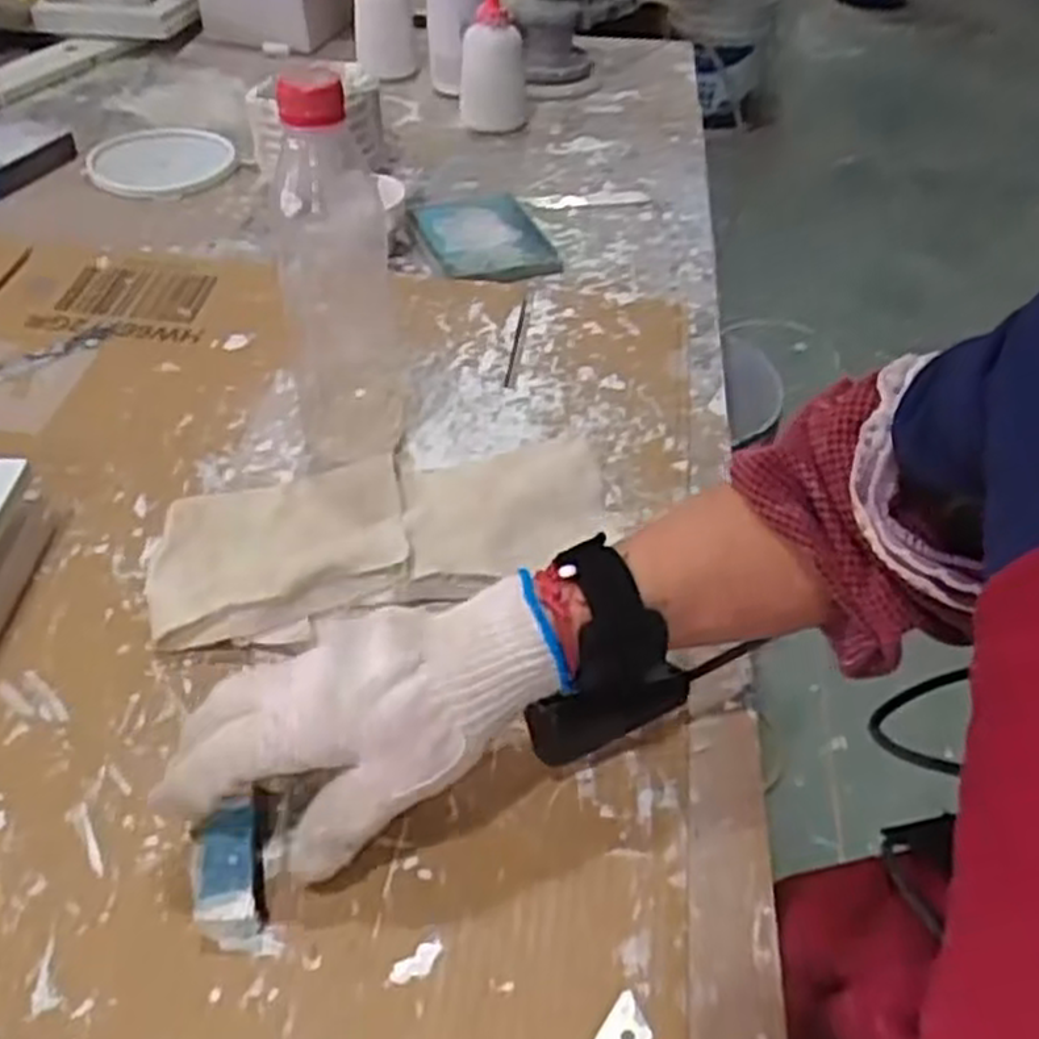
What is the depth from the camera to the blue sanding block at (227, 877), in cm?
39.7
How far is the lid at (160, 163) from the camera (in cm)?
93.0
